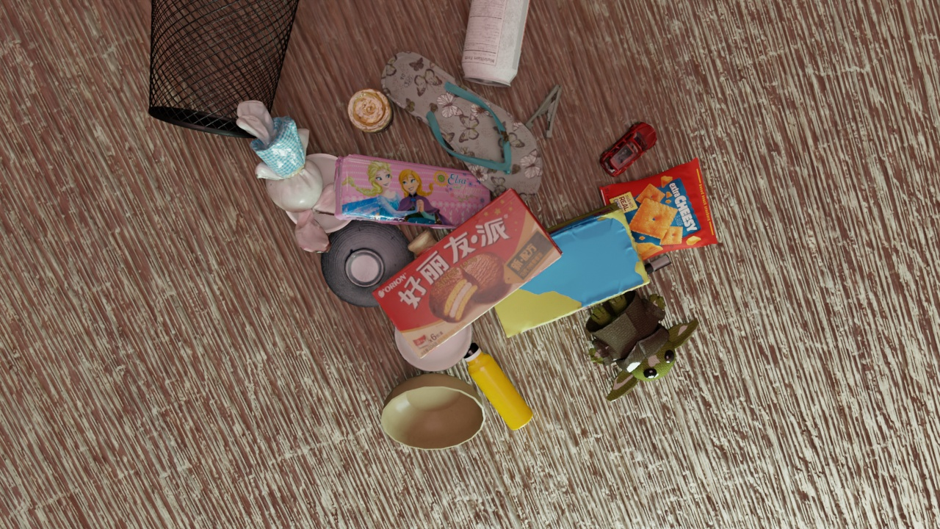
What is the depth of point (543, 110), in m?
0.953
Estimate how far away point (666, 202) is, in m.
0.972
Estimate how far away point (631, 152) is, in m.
0.958
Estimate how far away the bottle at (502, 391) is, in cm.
102.0
